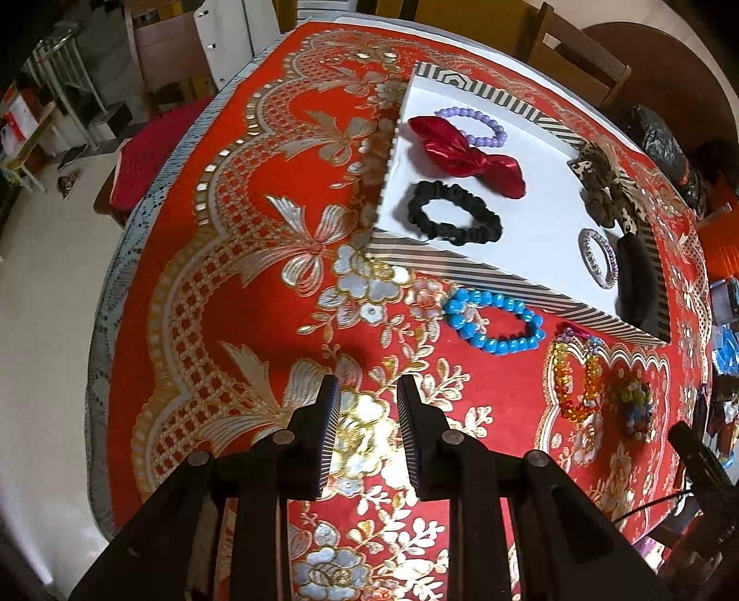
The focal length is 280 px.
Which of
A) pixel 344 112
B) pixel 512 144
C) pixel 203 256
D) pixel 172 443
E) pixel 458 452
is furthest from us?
pixel 512 144

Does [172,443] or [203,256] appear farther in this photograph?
[203,256]

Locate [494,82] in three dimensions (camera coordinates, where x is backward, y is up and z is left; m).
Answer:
(-0.279, 0.326, -0.178)

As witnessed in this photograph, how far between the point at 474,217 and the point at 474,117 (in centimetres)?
14.0

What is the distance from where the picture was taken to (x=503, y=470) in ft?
0.223

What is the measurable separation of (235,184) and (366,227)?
0.104 meters

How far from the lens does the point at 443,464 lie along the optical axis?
0.238 feet

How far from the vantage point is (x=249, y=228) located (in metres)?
0.171

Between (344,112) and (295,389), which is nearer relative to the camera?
(295,389)

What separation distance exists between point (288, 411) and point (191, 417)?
62 millimetres

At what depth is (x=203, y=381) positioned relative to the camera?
0.472 feet

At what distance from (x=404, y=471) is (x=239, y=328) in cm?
12.9

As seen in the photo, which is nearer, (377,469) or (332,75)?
(377,469)

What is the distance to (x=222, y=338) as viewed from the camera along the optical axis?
15.2 centimetres

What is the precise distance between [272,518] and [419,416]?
0.196ft

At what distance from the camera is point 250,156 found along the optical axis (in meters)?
0.185

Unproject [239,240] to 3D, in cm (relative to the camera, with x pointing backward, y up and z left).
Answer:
(-16.8, 4.6, 8.5)

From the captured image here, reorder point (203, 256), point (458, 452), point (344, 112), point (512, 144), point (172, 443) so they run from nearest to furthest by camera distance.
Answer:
point (458, 452) → point (172, 443) → point (203, 256) → point (344, 112) → point (512, 144)

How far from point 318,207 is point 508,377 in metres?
0.173

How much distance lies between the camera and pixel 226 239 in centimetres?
16.7

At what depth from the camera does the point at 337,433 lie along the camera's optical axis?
14.9 cm

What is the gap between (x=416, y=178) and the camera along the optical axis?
0.197 meters

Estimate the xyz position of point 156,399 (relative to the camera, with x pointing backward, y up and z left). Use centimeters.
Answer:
(-13.5, -5.6, 13.4)
